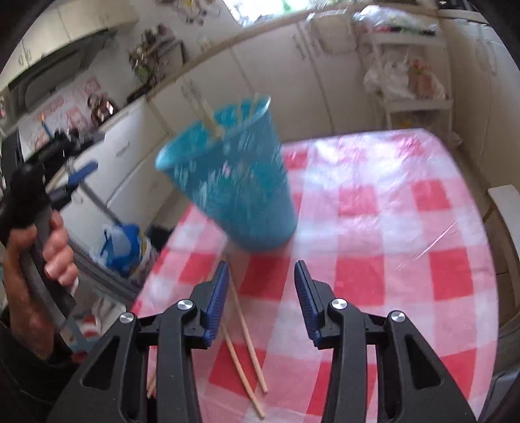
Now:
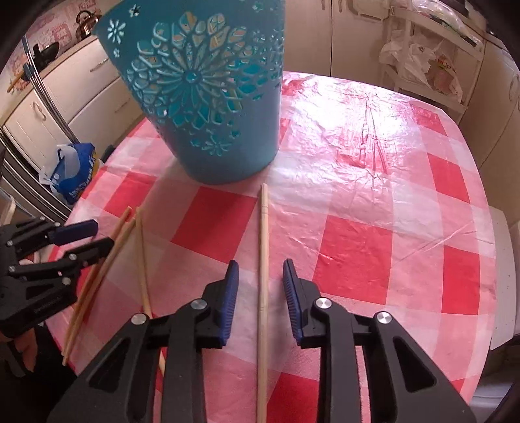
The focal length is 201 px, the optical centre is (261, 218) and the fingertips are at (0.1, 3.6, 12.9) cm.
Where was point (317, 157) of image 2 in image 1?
[325, 218]
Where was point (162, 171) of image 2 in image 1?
[220, 249]
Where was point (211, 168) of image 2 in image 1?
[255, 242]
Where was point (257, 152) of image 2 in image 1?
[283, 225]
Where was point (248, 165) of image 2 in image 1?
[280, 237]
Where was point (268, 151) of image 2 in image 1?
[291, 223]
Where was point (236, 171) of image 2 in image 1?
[272, 241]
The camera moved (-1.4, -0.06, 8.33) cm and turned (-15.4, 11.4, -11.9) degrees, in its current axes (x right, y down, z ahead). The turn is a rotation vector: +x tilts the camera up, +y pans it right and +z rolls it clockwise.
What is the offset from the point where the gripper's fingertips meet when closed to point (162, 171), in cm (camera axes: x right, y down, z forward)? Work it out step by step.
Match in image 1: (220, 249)
Lens distortion: too large to triangulate
Estimated depth ~ 18.9 cm
Right of the camera ~ -10.4 cm
Down from the camera ~ -4.9 cm
Offset = (right, down, depth) - fingertips = (-10.4, -4.9, 18.9) - (0.1, 3.6, 12.9) = (-10.5, -8.5, 6.0) cm
Between the fingers? no
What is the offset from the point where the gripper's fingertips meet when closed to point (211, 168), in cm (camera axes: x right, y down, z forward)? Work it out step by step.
Match in image 1: (255, 242)
Lens distortion: too large to triangulate
Estimated depth ~ 15.3 cm
Right of the camera ~ -4.0 cm
Down from the camera ~ -4.0 cm
Offset = (right, down, depth) - fingertips = (-4.0, -4.0, 15.3) - (0.1, 3.6, 12.9) = (-4.1, -7.6, 2.4) cm
Between the fingers? no
